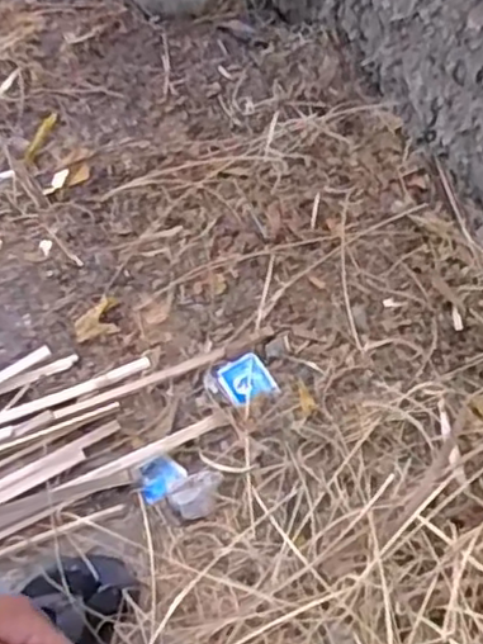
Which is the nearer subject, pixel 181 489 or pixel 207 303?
pixel 181 489

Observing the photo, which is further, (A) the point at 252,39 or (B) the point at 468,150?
(A) the point at 252,39

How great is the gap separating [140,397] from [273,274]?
0.247 meters

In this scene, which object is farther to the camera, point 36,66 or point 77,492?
point 36,66

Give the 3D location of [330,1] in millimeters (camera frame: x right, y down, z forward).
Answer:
(133, -475, 1249)

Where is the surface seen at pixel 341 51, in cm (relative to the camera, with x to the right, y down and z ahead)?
(15.1, -40.3, 124.7)

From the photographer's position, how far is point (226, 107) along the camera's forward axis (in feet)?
4.051

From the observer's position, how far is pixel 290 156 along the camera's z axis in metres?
1.181

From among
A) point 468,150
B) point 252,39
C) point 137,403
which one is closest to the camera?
point 137,403

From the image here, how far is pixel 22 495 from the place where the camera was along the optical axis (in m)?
0.930

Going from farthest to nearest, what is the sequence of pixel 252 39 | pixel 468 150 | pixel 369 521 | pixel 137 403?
pixel 252 39
pixel 468 150
pixel 137 403
pixel 369 521

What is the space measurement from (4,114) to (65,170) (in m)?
0.153

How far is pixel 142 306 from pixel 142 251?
85 mm

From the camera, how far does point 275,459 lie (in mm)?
963

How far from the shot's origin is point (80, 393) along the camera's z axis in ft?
3.352

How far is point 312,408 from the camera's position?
39.17 inches

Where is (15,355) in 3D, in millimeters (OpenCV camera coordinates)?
(-291, 44, 1049)

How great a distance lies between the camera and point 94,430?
3.268 feet

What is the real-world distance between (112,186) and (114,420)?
367 mm

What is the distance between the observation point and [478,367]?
39.93 inches

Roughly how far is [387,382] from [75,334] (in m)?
0.407

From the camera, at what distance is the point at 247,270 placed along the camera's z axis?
1104 mm

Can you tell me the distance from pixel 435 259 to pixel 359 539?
0.432m
